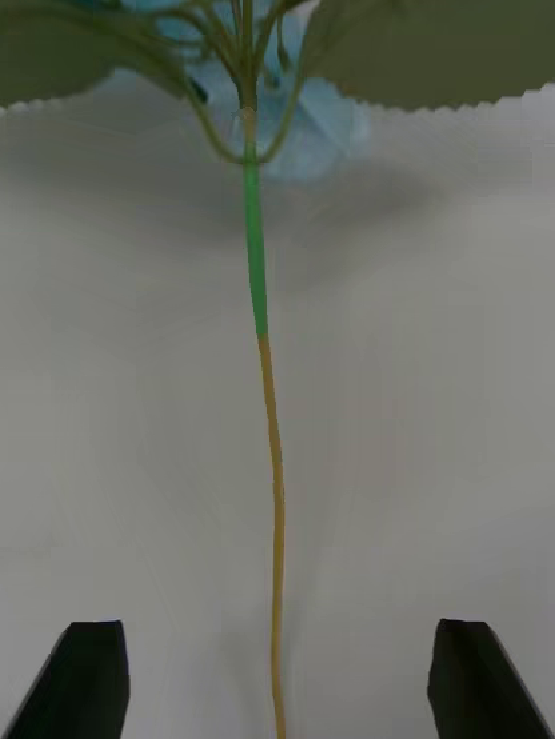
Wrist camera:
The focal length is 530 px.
1. Camera distance of the spot at 466,379? Roughly is fine.
18 cm.
2. Distance, the spot at 466,379 to the spot at 416,602? Roughly is fine.
8 cm.
3. What's the as-the-crow-flies distance from the spot at 299,630 to the spot at 166,296? Roughly is fine.
12 cm.
4. Calculate the distance from the spot at 187,507 to the spot at 162,111. Roughly is fine.
14 cm.
5. Depth reading at the spot at 416,294? Roughly is fine.
19 cm.
